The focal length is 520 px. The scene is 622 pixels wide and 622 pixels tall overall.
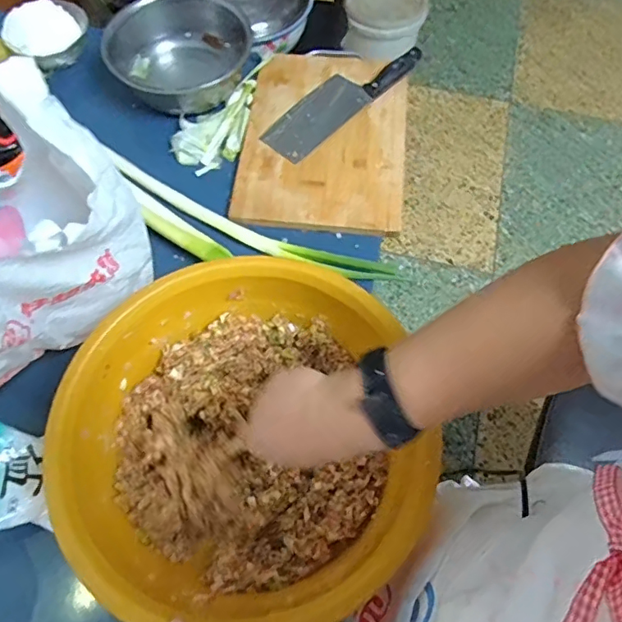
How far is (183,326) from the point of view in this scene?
0.586 metres

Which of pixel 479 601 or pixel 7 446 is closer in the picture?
pixel 479 601

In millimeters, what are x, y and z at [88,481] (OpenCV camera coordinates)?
(-207, 159, 484)

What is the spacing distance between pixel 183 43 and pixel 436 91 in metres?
1.190

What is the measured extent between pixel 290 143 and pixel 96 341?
0.418m

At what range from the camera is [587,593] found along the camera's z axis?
210 mm

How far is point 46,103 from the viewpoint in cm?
44.5

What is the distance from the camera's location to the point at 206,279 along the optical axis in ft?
1.839

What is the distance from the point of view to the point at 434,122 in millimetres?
1727

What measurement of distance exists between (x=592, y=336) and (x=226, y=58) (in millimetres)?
780

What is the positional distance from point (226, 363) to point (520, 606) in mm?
406

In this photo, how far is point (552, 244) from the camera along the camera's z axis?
156.3cm

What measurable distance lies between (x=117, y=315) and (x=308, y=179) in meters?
0.348

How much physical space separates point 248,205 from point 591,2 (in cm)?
194.8

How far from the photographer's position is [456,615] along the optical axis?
0.305 metres

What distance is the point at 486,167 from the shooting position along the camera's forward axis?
5.453ft

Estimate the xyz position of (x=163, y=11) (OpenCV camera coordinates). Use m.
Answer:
(-0.222, -0.451, 0.782)

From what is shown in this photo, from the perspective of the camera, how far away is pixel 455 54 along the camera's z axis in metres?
1.859

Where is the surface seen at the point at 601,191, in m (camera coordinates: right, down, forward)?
(0.917, -0.376, 1.636)

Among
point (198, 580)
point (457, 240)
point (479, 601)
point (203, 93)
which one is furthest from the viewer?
point (457, 240)

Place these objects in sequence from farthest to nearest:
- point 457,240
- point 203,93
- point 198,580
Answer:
point 457,240
point 203,93
point 198,580

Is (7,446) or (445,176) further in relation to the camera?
(445,176)

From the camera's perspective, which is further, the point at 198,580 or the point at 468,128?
the point at 468,128
